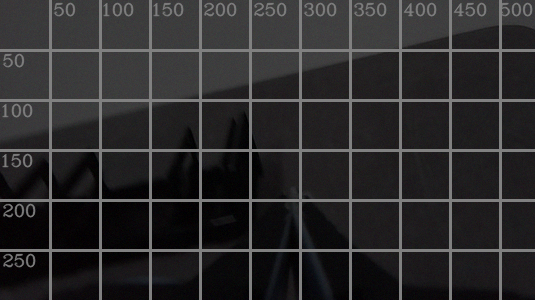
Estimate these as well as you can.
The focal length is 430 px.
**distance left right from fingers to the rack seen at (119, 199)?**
Left: 205 millimeters

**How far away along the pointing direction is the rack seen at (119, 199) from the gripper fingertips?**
316 millimeters

